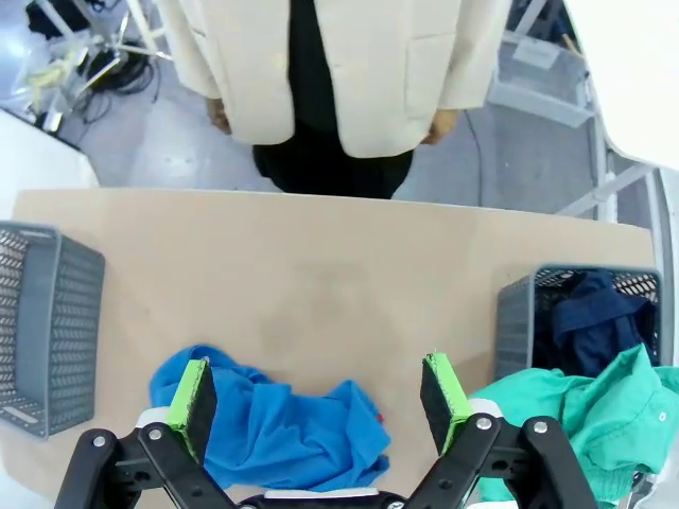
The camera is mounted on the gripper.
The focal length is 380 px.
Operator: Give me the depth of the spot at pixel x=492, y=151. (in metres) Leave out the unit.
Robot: 1.499
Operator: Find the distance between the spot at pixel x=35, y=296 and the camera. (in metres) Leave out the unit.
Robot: 0.521
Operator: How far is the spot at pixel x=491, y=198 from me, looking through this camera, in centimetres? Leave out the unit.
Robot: 145.0
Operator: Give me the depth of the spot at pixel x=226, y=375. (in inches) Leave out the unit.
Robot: 17.8
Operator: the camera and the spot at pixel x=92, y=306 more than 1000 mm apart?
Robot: no
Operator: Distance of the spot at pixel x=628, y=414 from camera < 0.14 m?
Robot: no
